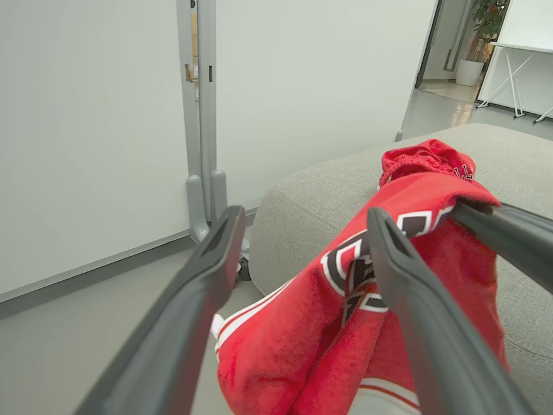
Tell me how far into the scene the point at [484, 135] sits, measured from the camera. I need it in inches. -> 35.3
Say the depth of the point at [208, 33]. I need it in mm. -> 656
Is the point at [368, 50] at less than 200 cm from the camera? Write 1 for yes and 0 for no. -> 1
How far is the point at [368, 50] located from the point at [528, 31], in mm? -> 3297
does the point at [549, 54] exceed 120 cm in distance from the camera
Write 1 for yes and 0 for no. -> 1
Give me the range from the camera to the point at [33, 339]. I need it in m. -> 0.627
